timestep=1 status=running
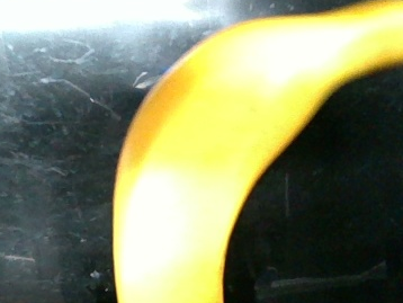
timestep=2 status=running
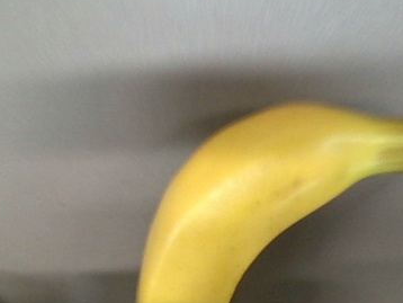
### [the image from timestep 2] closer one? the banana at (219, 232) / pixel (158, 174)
The banana at (219, 232)

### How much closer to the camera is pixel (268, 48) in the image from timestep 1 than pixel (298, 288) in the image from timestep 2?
2.3 in

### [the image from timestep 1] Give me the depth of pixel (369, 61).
5.3 in

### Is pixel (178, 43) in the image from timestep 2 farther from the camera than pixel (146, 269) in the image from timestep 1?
Yes

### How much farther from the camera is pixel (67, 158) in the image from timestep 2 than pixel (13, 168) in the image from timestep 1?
1.0 in

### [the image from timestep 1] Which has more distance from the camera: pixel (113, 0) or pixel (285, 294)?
Pixel (285, 294)

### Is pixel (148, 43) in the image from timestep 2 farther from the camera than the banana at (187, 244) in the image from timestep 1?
Yes

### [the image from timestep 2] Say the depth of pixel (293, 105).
5.9 in

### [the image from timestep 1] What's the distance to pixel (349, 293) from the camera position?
6.4 in

